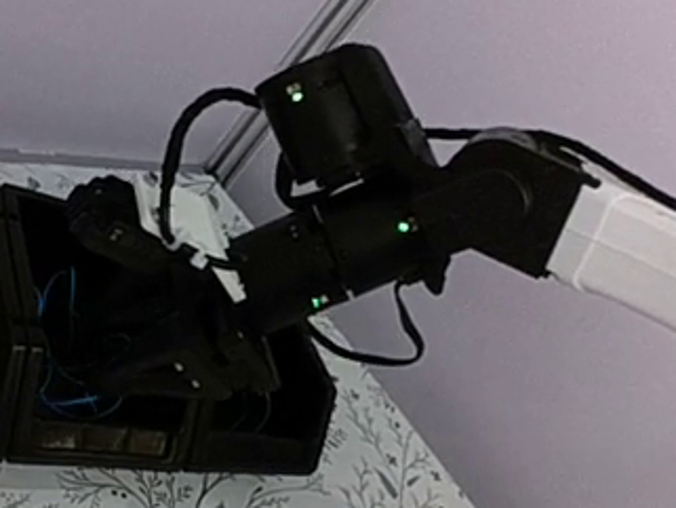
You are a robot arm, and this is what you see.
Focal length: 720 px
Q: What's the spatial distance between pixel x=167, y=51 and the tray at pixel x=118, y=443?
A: About 16.8 in.
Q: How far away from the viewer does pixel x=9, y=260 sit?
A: About 15.2 in.
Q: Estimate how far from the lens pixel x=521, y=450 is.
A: About 28.7 in.
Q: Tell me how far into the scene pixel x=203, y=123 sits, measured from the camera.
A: About 32.3 in.
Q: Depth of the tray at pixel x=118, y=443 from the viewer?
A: About 15.7 in.
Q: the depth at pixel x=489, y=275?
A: About 29.3 in.
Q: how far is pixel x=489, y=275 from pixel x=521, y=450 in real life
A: About 7.4 in.
